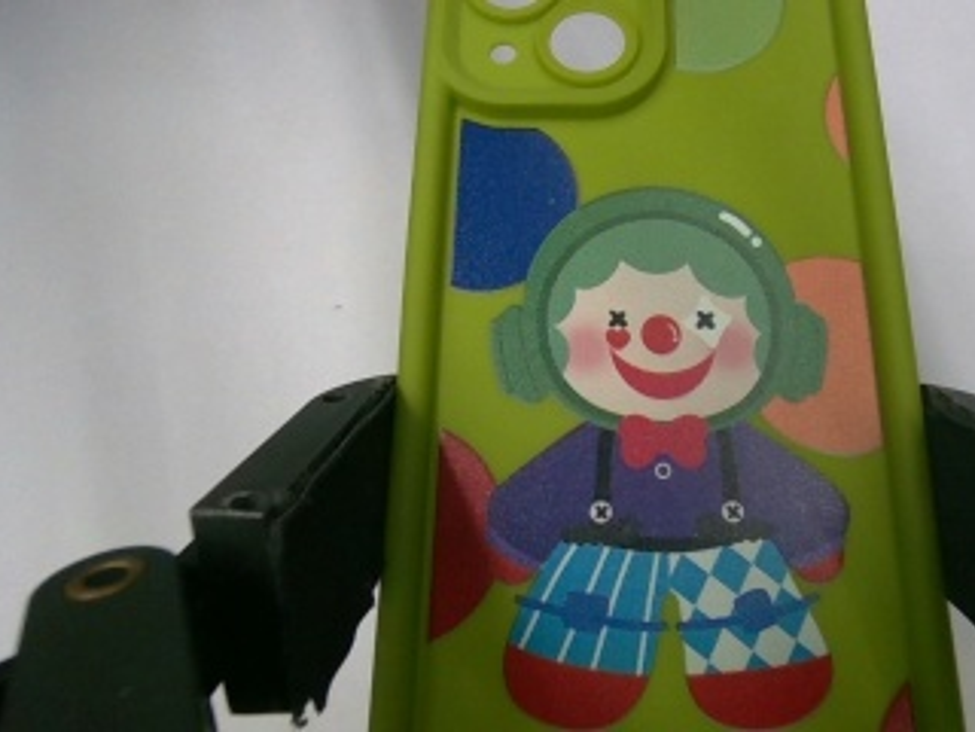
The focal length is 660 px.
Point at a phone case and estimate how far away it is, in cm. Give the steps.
Pixel: (662, 547)
Edge pixels: (400, 366), (912, 366)
Span in the image = 912 - 400 = 512 px
Real span ≈ 6.4 cm
Distance = focal length × real span / span in the image = 660 × 6.4 / 512 = 8.2 cm
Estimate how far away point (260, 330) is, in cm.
17.7
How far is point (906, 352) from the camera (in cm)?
8.2
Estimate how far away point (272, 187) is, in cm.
19.1
